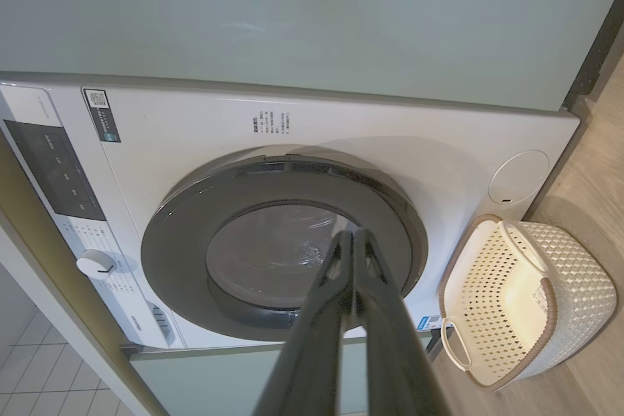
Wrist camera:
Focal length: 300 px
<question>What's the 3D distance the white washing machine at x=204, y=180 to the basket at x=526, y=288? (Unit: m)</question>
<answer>0.606</answer>
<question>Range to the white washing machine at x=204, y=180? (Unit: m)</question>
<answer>0.358</answer>
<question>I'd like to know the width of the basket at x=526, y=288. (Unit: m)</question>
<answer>0.306</answer>
